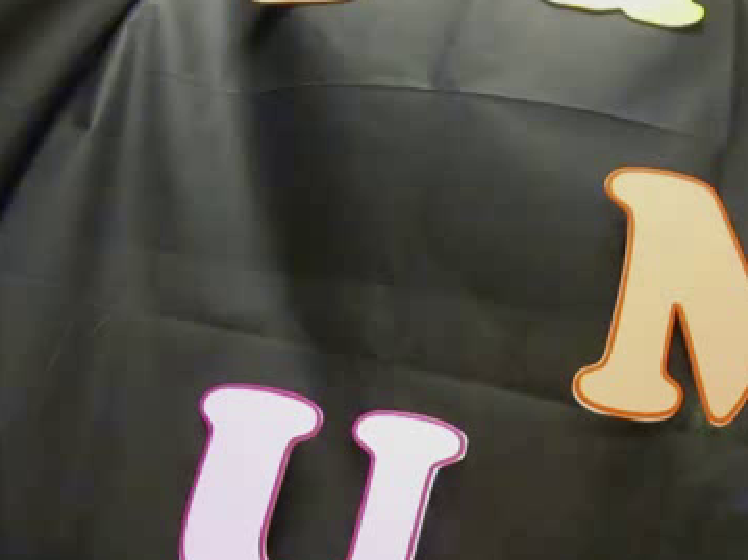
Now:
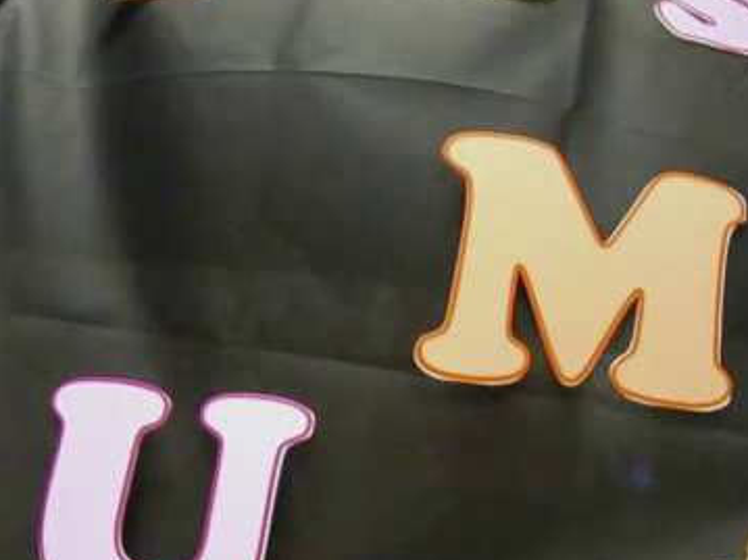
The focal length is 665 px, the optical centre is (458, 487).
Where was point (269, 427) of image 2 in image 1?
[422, 447]
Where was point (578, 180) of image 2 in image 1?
[733, 220]
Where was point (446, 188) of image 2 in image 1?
[607, 222]
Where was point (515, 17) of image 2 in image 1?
[666, 48]
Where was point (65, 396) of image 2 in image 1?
[214, 402]
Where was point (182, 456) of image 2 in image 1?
[332, 470]
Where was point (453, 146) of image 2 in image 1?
[615, 180]
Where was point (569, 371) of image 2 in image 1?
[719, 411]
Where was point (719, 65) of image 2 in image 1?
out of view
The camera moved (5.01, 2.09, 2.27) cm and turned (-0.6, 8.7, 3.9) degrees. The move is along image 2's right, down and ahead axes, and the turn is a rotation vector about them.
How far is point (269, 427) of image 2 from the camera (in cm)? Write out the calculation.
Same point in image 1: (422, 447)
Lens distortion: too large to triangulate
Estimated depth ≈ 69.0 cm
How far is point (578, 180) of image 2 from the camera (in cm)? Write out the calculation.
Same point in image 1: (733, 220)
Lens distortion: too large to triangulate
Estimated depth ≈ 67.1 cm
